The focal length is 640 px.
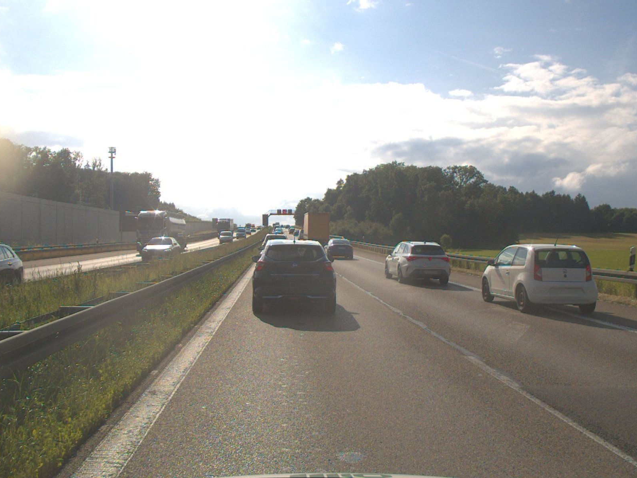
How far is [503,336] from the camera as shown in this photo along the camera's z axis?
416 inches

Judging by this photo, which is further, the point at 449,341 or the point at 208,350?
the point at 449,341

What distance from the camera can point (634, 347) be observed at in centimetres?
973

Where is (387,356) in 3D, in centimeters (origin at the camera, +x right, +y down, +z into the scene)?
(90, 147, 846)

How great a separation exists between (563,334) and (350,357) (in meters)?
4.46

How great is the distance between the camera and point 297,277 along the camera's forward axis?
12.9m

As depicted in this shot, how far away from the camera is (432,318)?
12.7 metres

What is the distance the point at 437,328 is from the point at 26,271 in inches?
268

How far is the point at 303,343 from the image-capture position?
935 cm

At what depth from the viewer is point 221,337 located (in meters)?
9.98

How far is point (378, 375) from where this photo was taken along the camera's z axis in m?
7.41

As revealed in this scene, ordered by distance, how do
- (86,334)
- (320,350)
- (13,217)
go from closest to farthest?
(86,334) → (320,350) → (13,217)

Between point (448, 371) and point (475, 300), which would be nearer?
point (448, 371)

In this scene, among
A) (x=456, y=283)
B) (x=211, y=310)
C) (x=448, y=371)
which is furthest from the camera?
(x=456, y=283)

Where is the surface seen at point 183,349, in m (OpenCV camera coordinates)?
(-1.84, 1.44, 8.76)

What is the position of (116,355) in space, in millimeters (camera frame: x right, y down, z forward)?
(-2239, 1224, 7087)

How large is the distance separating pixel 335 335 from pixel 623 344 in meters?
4.41

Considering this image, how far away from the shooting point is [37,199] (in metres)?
66.2

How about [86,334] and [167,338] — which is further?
[167,338]

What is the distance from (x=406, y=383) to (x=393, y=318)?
551 cm

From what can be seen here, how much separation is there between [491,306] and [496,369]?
775 cm

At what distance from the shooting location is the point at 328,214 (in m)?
76.5

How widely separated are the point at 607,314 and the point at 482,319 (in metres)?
3.18
